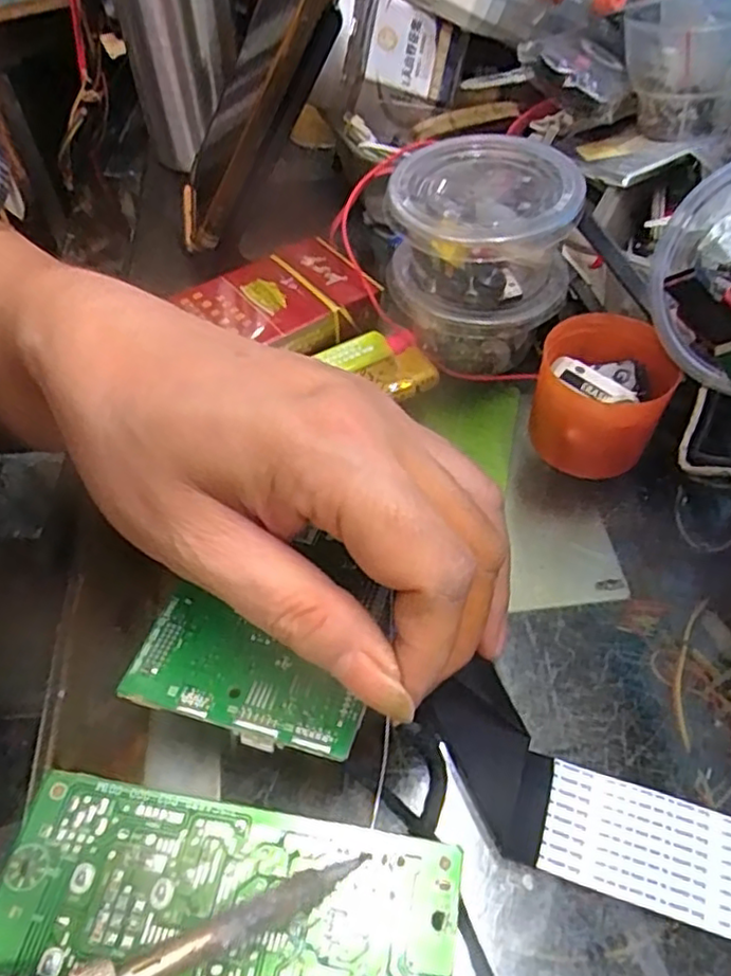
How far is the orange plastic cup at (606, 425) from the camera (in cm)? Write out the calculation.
Opposite edges: (605, 312), (605, 479)
True size ≈ 6.8 cm
Size in the image = 479 - 312 = 167 px
Focal length ≈ 680 px
Depth = focal length · true size / size in the image = 680 · 6.8 / 167 = 27.7 cm
